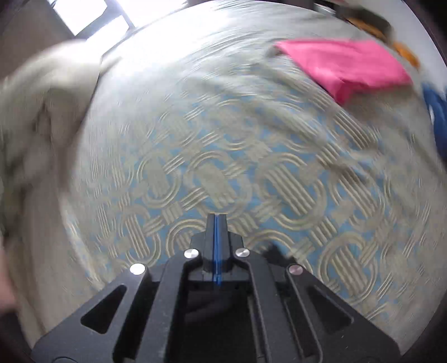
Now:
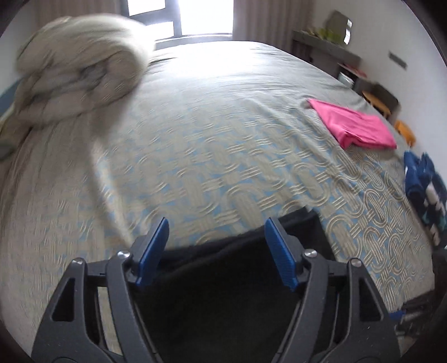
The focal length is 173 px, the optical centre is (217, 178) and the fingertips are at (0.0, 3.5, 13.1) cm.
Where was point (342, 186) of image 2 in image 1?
[348, 178]
